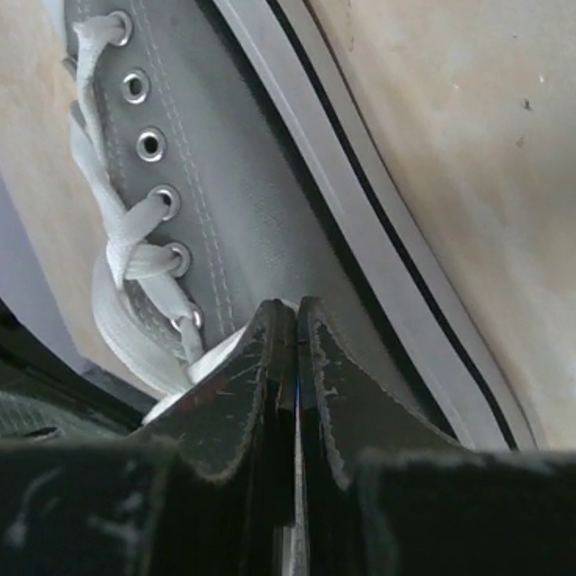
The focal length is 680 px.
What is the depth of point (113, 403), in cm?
23.1
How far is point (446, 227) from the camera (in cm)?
17.4
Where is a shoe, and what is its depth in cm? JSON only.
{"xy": [224, 154], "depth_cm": 17.7}
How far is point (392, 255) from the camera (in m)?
0.175
